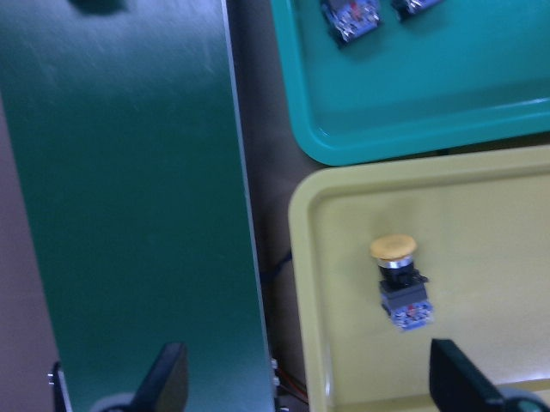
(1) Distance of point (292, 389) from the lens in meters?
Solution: 0.372
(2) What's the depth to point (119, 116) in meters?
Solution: 0.256
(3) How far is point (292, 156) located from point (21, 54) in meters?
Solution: 0.202
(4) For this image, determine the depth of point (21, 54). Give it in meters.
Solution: 0.246
